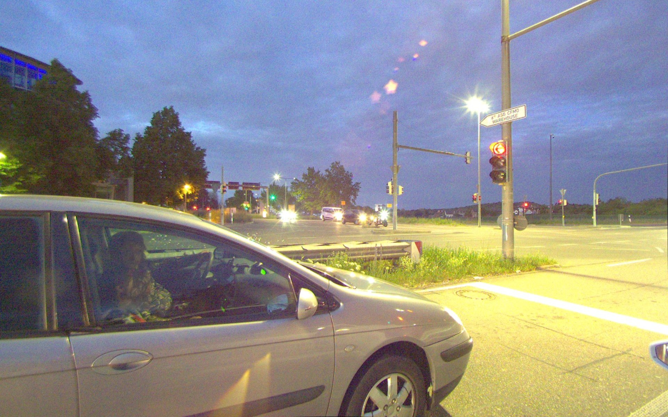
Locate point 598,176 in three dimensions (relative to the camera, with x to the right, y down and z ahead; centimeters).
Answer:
(2800, -359, 3654)

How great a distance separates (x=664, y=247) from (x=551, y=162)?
38491 mm

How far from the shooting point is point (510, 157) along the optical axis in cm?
966

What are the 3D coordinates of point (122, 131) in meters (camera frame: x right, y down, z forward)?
(-19.01, -6.82, 30.49)

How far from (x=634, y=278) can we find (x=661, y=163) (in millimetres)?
35207

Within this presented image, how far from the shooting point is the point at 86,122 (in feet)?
90.3

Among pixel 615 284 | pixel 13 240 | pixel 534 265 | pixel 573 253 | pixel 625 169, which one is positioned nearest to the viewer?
pixel 13 240

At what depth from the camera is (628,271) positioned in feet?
28.8

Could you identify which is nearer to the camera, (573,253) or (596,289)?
(596,289)

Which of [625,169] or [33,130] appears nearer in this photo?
[33,130]

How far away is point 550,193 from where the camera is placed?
163 ft

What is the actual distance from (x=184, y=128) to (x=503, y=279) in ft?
135

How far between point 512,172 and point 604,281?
11.3 feet

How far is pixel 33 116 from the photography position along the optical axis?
25.1 metres

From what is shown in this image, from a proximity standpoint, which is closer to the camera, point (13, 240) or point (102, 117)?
point (13, 240)

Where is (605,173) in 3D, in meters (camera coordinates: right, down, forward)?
(28.30, -3.82, 36.07)

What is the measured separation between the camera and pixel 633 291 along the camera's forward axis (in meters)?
6.59

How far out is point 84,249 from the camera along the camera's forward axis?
2.12 metres

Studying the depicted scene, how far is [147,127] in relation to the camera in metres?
41.1

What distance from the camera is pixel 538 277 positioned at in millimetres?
7878

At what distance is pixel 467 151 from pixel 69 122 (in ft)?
105

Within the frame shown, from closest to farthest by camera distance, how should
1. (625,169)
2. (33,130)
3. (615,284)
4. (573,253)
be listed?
(615,284)
(573,253)
(33,130)
(625,169)

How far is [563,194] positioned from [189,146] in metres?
42.9
